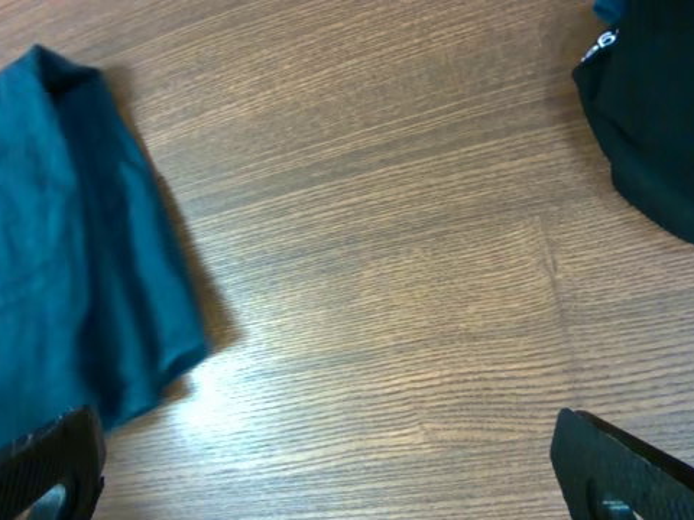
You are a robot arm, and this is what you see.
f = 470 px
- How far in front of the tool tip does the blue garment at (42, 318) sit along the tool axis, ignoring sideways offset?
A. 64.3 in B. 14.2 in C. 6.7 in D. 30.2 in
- C.
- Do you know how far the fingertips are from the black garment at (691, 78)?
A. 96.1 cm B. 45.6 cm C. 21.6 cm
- C.
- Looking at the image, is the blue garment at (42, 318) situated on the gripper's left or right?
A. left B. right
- A.
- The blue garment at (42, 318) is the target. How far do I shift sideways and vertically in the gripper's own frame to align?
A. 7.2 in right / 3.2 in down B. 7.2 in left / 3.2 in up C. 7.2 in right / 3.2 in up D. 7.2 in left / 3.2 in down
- D.
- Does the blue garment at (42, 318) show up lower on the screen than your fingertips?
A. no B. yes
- A.
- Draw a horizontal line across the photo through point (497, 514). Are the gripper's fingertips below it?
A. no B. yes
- A.
